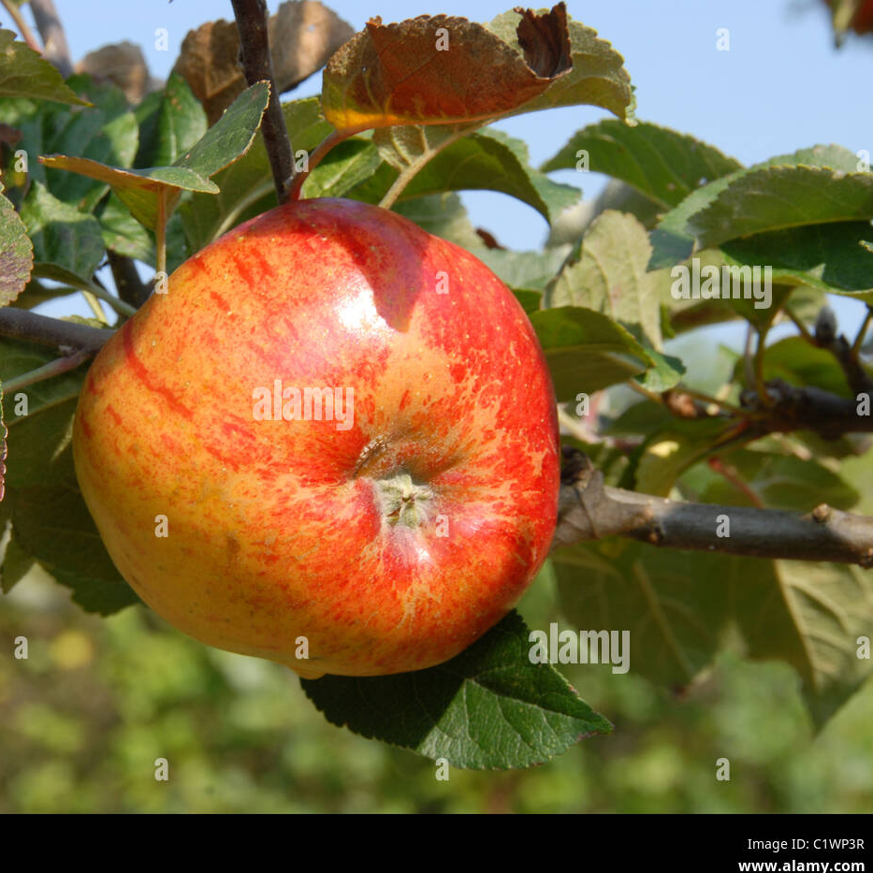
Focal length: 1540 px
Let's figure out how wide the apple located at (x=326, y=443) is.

7.9 centimeters.

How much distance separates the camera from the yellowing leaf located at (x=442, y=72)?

24.5 centimeters.

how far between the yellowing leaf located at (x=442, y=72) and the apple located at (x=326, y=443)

6.2 centimeters.

